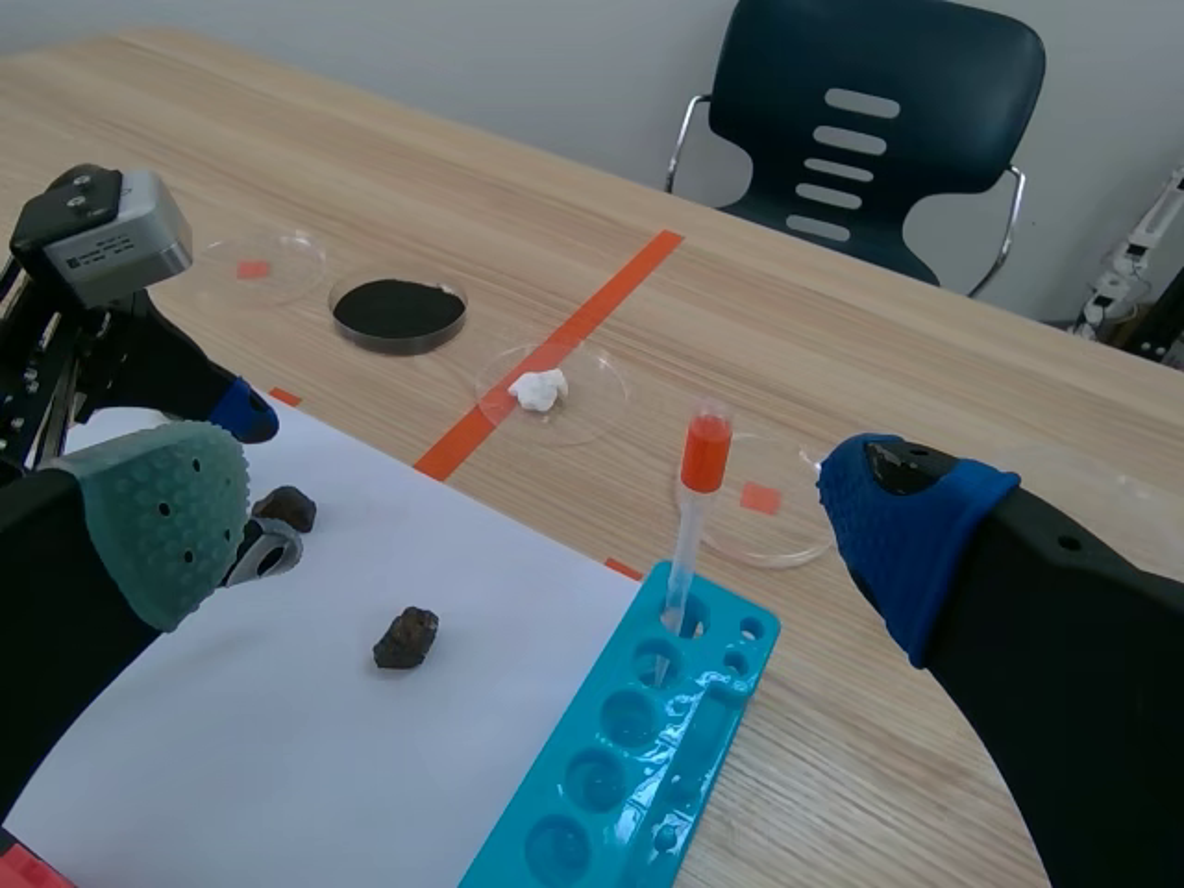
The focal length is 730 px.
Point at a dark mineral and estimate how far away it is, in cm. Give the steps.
Pixel: (404, 646)
Edges: (386, 669), (430, 612)
Apparent size = sqrt((430 - 386)^2 + (669 - 612)^2) = 72 px
True size: about 3.0 cm
Distance = focal length * true size / apparent size = 730 * 3.0 / 72 = 30.4 cm
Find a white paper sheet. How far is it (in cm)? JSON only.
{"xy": [252, 757], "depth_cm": 27.8}
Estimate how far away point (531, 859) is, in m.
0.250
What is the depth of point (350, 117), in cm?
68.2
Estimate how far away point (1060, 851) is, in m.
0.075
